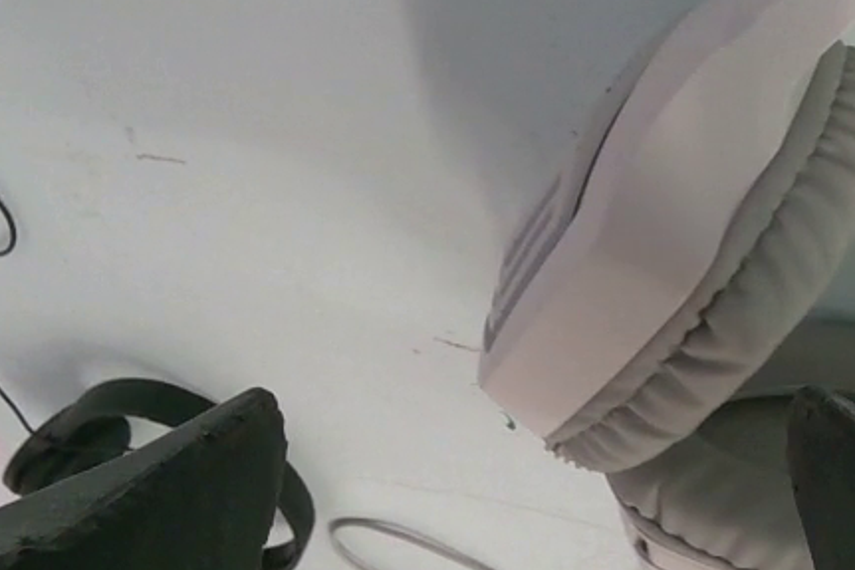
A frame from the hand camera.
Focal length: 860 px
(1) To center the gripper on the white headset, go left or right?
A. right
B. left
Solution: A.
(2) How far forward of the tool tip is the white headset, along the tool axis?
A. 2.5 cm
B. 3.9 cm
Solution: A.
